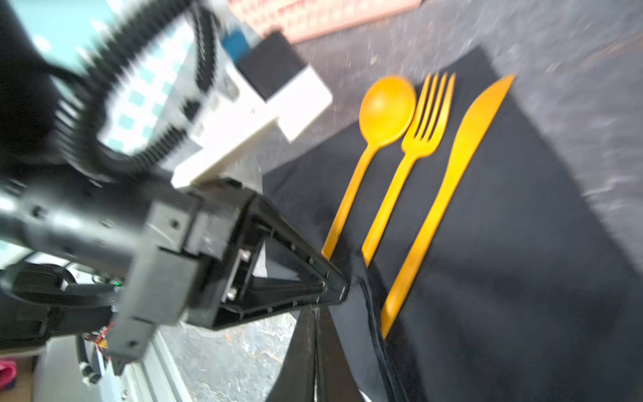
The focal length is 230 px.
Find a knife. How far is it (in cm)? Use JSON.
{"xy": [483, 109], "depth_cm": 13.4}
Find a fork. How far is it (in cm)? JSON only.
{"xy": [420, 143], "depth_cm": 15.0}
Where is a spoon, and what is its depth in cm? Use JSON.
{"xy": [387, 109], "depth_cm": 15.9}
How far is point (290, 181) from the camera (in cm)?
21.7
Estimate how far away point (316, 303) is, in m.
0.139
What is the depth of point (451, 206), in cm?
13.2
